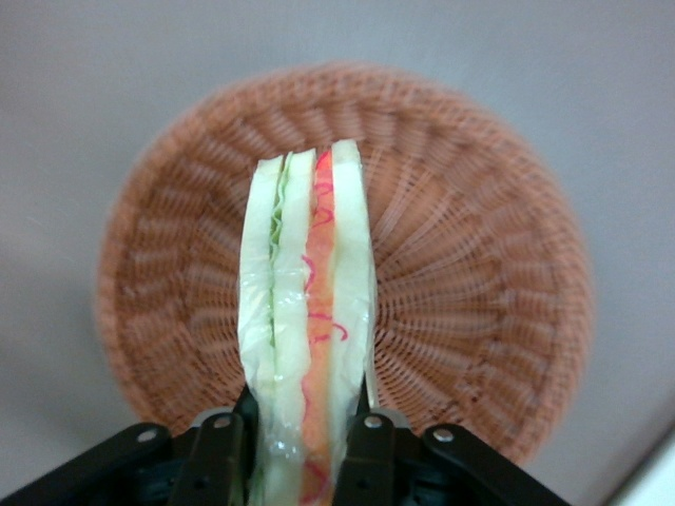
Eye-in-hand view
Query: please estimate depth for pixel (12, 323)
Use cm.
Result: Roughly 32.0 centimeters from the viewpoint.
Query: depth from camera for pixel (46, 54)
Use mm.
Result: Around 270 millimeters.
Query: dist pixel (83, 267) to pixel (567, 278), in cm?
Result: Close to 32.6 centimeters.
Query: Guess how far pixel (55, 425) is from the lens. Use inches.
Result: Around 13.4 inches.
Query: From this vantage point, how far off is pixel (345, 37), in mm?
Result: 253 millimeters or so.
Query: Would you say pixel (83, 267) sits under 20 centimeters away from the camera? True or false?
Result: False.
